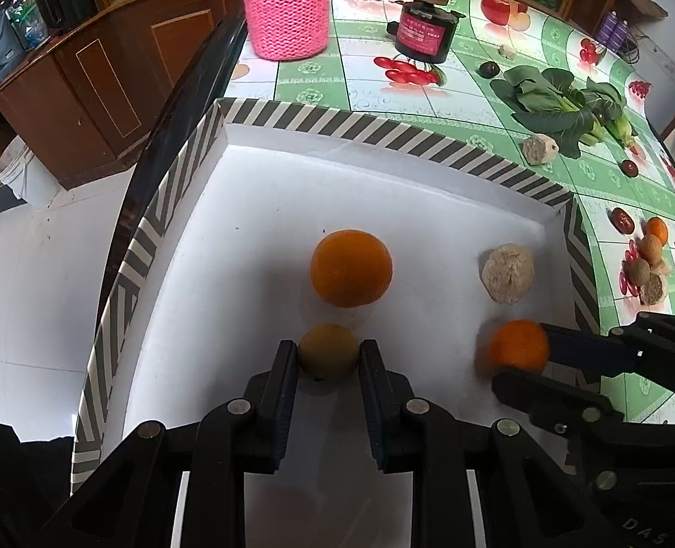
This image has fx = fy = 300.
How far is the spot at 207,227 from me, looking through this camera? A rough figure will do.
146 mm
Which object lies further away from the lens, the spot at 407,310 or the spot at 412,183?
The spot at 412,183
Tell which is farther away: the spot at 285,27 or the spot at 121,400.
The spot at 285,27
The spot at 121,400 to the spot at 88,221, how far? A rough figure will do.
1358 mm
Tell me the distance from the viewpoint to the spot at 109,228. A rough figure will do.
969 mm
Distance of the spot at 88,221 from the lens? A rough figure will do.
979 mm
